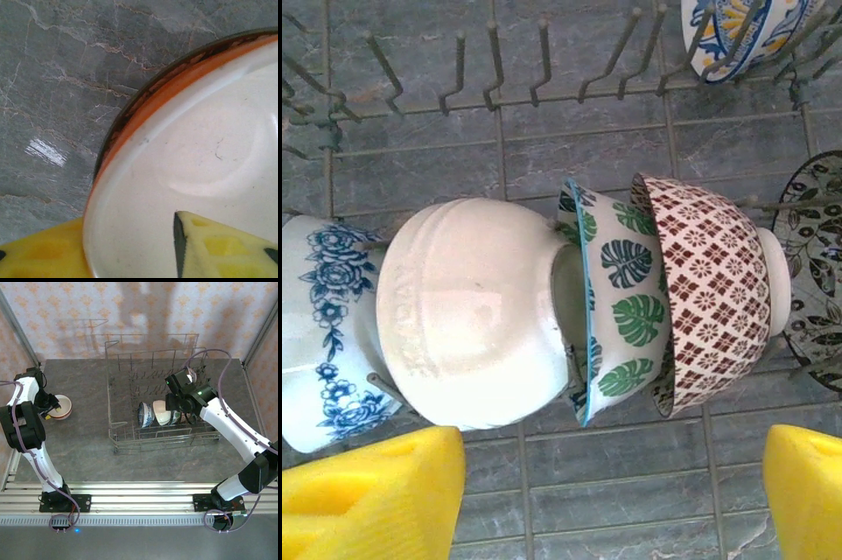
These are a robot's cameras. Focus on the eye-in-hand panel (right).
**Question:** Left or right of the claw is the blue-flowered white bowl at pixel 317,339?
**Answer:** left

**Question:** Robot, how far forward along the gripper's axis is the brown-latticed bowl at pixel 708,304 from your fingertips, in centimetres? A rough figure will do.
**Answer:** approximately 8 centimetres

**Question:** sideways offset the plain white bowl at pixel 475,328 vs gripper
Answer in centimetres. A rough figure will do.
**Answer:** left: 5 centimetres

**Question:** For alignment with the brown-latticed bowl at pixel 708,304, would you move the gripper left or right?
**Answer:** right

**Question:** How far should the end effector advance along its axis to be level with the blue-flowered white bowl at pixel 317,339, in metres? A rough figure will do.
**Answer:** approximately 0.08 metres

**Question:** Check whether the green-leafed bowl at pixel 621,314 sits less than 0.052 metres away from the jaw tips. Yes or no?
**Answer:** no

